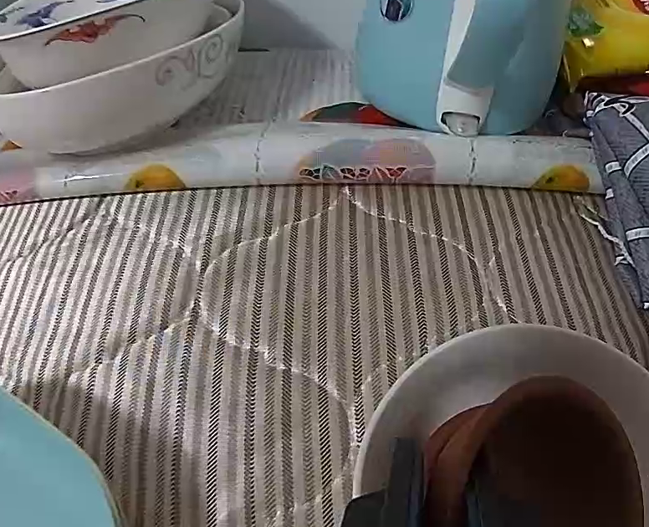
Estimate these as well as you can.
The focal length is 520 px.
Q1. Depth estimate for the brown saucer at [564, 478], please. Answer in a sentence.
A1. I'd estimate 116 millimeters.

Q2. Can you tell if the surface at [365, 75] is closer to the camera than the larger white bowl at [113, 94]?
A2. no

Q3. Depth of the patterned bowl at [113, 18] from the viewer? Tell me briefly.
A3. About 244 millimeters.

Q4. Please determine how far apart the patterned bowl at [113, 18] and the larger white bowl at [113, 94] are. Tell me briefly.
A4. approx 43 millimeters

Q5. Distance of the surface at [647, 101] from the lens? Tell me briefly.
A5. Maybe 264 millimeters.

